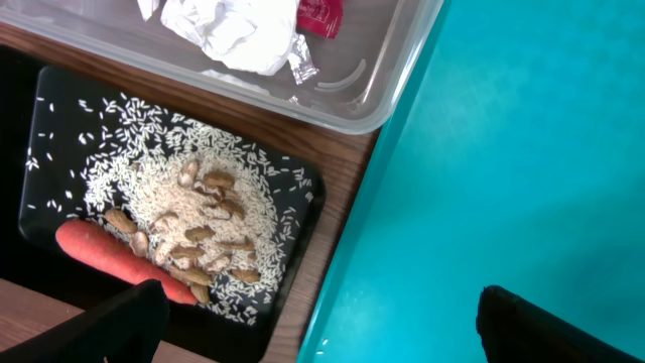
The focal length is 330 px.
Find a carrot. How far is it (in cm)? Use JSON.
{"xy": [86, 242], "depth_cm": 27.8}
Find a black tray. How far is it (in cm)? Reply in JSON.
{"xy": [227, 341], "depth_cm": 29.4}
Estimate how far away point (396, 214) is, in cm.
27.0
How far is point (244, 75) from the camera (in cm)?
24.8
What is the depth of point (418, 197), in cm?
26.5
